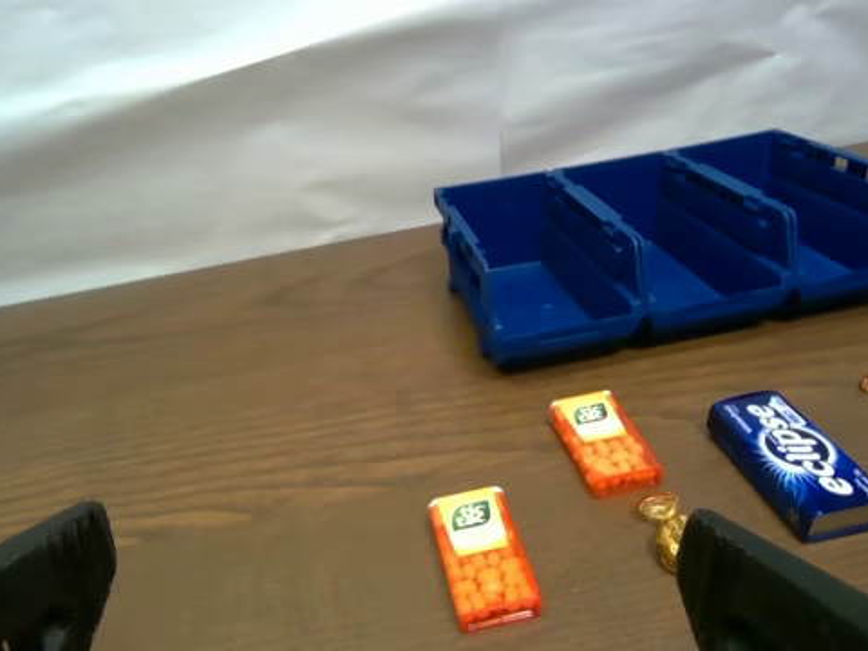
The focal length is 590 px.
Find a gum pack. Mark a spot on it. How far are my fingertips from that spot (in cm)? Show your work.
Where the fingertips would meet: pixel (384, 544), depth ≈ 9.6 cm
Gum pack: pixel (798, 465), depth ≈ 26.5 cm
Forward = object depth - fingertip depth = 26.5 - 9.6 = 16.9 cm
Right of the fingertips ≈ 18.9 cm
Down from the fingertips ≈ 2.7 cm
Straight-line distance = sqrt(forward^2 + right^2 + down^2) = sqrt(16.9^2 + 18.9^2 + 2.7^2) = 25.5 cm
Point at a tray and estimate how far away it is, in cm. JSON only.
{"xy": [668, 235], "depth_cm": 48.2}
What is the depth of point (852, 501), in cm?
24.7
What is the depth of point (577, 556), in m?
0.27
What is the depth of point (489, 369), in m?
0.40
